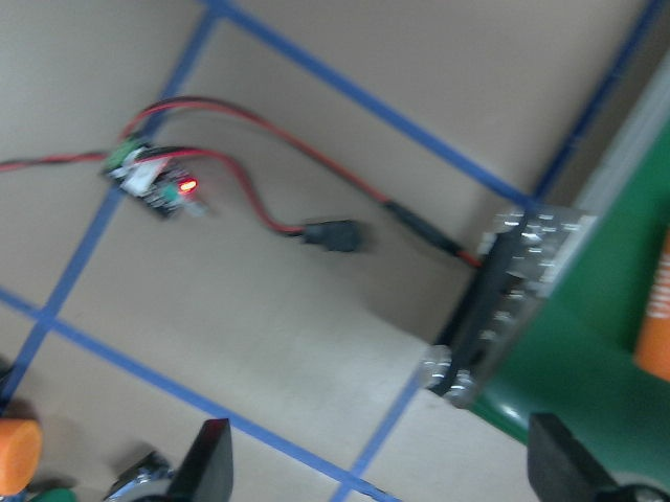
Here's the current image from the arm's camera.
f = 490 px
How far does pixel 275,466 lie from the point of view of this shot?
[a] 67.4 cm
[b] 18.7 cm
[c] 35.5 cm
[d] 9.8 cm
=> c
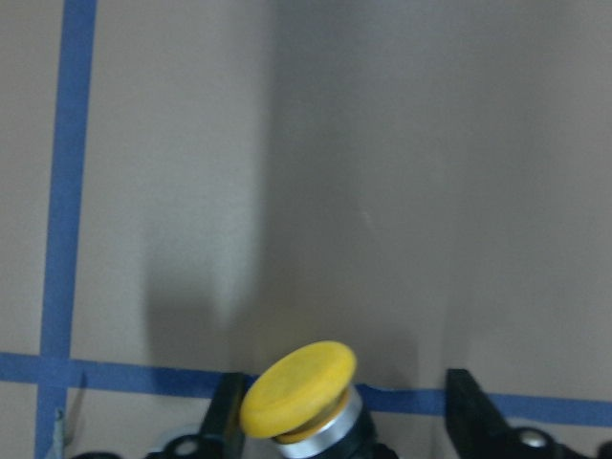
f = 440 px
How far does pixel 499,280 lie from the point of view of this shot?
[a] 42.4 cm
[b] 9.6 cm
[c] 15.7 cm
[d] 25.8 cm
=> c
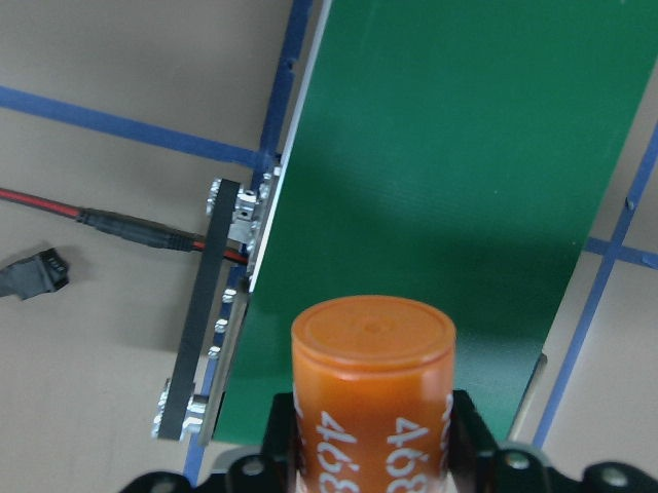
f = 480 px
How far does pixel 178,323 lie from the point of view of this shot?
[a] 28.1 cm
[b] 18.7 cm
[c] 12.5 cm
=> a
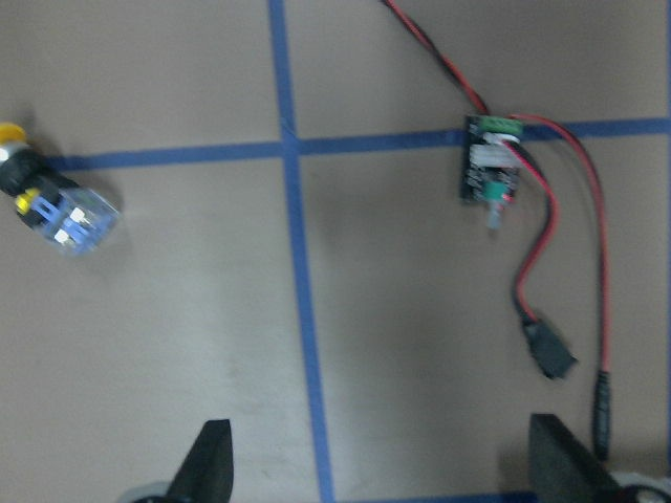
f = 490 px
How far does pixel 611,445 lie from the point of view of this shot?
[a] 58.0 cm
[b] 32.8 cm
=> b
